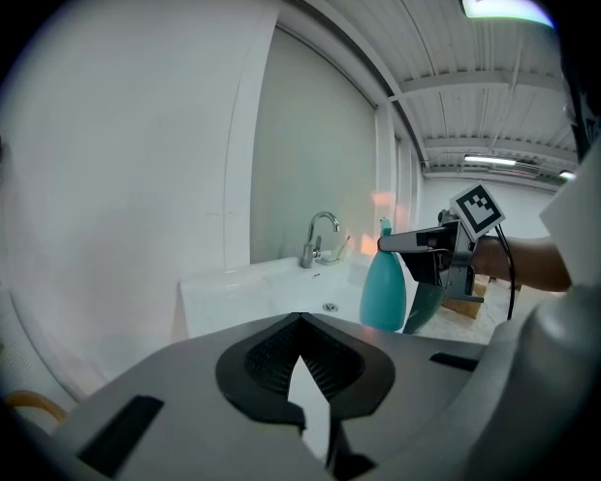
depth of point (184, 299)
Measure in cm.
about 31.7 cm
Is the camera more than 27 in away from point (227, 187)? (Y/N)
N
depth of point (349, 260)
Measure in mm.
about 868 mm
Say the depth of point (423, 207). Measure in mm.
about 3734 mm
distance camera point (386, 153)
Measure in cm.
about 153.1 cm
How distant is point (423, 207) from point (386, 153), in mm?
about 3518 mm
